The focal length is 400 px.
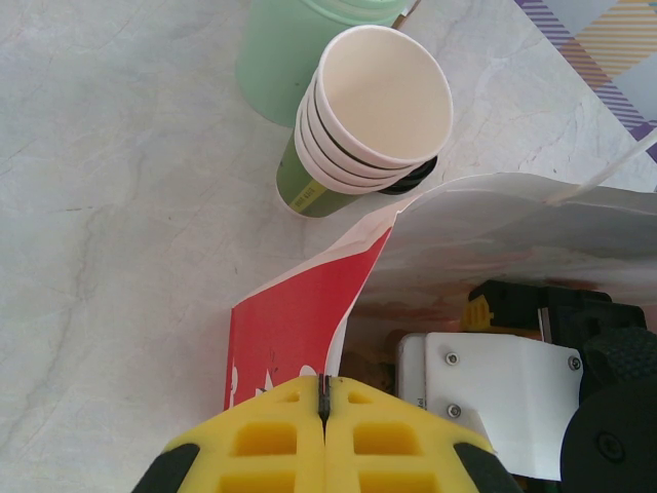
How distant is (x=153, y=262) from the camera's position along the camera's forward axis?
315mm

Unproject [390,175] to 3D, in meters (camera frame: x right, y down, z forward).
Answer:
(0.041, -0.044, 0.245)

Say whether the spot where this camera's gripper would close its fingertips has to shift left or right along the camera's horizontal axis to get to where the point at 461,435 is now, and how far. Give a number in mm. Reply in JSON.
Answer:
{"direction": "right", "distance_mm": 22}

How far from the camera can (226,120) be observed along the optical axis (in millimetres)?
363

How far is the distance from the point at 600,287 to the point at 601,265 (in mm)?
28

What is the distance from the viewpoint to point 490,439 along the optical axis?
0.509 feet

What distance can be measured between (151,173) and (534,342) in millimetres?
299

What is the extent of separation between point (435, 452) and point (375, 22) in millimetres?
273

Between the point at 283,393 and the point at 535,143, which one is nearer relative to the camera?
the point at 283,393

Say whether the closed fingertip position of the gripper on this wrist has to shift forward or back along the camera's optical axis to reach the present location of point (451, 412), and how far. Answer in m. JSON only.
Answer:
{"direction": "forward", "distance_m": 0.068}

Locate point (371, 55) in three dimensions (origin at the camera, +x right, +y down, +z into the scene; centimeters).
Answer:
(3.0, -11.9, 24.8)

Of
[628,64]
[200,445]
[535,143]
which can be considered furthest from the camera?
[628,64]

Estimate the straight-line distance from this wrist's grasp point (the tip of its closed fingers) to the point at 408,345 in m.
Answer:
0.087

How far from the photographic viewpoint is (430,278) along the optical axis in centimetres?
23.2

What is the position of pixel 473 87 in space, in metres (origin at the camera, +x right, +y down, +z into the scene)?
(0.182, -0.193, 0.483)

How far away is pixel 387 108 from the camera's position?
0.240m

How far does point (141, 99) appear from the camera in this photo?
341 millimetres

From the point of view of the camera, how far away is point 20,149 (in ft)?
0.985

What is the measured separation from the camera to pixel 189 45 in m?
0.367

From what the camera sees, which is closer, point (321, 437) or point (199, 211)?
point (321, 437)

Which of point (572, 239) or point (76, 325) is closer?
point (572, 239)

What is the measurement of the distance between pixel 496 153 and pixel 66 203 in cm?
43.9

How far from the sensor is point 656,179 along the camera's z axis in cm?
56.9

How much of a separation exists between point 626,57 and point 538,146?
0.242 metres

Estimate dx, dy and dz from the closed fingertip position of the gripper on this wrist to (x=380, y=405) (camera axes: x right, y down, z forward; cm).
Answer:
(1.0, -0.5, -1.7)

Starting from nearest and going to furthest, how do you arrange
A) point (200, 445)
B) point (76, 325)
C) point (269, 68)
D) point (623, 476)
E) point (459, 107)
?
1. point (200, 445)
2. point (623, 476)
3. point (76, 325)
4. point (269, 68)
5. point (459, 107)

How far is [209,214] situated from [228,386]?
0.459 feet
